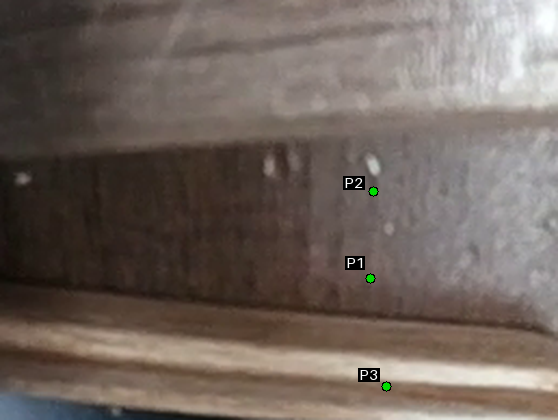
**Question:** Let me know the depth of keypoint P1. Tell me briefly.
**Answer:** Around 79 millimetres.

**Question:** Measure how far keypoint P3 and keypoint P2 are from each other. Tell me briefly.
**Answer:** About 20 millimetres, straight-line.

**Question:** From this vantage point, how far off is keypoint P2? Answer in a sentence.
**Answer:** It's roughly 76 millimetres from the lens.

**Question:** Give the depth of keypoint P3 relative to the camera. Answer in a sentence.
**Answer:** Its depth is about 70 millimetres.

